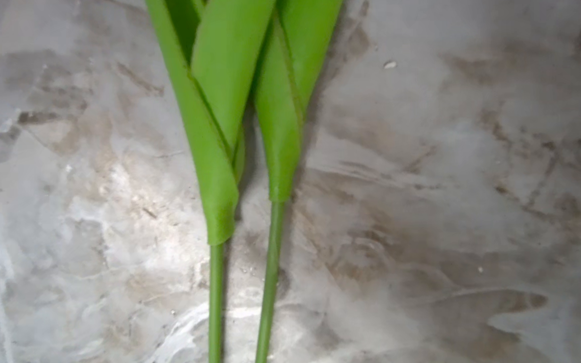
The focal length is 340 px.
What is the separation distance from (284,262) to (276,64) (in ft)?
0.218

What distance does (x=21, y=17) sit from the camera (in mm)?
116

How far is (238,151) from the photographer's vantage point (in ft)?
0.364

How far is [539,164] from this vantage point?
120 millimetres

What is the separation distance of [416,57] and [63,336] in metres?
0.174

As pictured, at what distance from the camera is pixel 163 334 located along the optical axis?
13.5cm

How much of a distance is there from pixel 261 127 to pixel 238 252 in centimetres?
4.6

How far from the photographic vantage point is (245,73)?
0.101 m

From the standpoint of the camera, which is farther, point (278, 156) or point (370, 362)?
point (370, 362)

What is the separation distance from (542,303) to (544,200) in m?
0.037

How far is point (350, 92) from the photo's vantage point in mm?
118

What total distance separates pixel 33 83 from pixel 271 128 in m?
0.090

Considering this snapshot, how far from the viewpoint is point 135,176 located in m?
0.124

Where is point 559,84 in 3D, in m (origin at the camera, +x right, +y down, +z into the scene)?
(0.085, -0.028, 0.116)

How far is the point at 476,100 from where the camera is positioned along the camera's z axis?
0.117m

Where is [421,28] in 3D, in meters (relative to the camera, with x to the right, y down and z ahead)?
(0.041, -0.045, 0.114)

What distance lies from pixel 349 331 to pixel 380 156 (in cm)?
6.5

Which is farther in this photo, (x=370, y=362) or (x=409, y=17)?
(x=370, y=362)

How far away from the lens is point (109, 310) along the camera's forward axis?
13.4cm

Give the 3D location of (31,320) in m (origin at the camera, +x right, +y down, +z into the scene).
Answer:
(-0.114, 0.057, 0.136)
